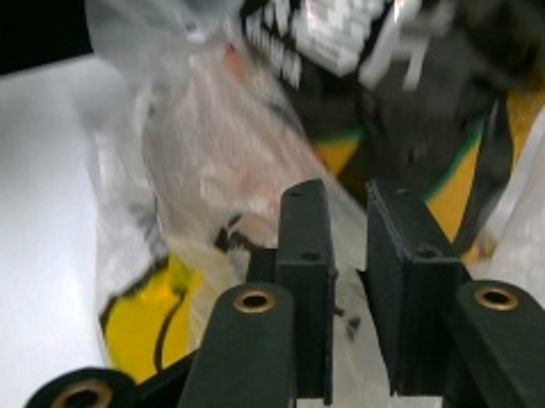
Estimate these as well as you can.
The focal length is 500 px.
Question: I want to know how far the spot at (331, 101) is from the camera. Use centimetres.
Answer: That's 12.6 centimetres.

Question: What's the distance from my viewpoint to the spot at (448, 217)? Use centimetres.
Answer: Somewhere near 13.2 centimetres.

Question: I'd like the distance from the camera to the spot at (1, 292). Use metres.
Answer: 0.216 metres.

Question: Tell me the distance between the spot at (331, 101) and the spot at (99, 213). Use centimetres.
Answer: Just about 15.7 centimetres.

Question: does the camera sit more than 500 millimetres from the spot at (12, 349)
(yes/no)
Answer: No.

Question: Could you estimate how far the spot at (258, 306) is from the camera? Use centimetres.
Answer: 7.2 centimetres or so.

